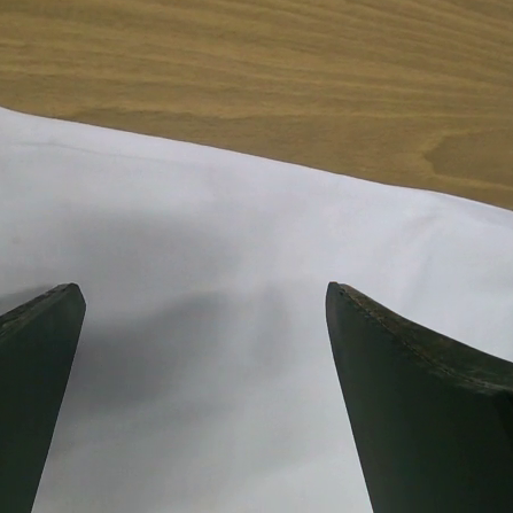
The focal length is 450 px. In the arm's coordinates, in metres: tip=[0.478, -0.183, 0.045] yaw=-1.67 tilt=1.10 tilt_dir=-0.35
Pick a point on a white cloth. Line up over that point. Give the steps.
White cloth: pixel (203, 251)
Where the gripper would land: (177, 295)
Error right in the picture ≈ 0.010 m
Error up in the picture ≈ 0.017 m
Picture right, in the arm's axes = (cos(yaw), sin(yaw)) = (cos(-1.67), sin(-1.67)) = (-0.099, -0.995)
Picture up, in the arm's axes = (-sin(yaw), cos(yaw)) = (0.995, -0.099)
Move = error right * picture right + error up * picture up = 0.010 * (-0.099, -0.995) + 0.017 * (0.995, -0.099) = (0.016, -0.012) m
New position = tip + move = (0.478, -0.183) + (0.016, -0.012) = (0.494, -0.195) m
Length of the move = sqrt(0.016^2 + (-0.012)^2) = 0.02000 m
Lined up before moving (within 0.02 m)? 0.02000 >= 0.02, so no
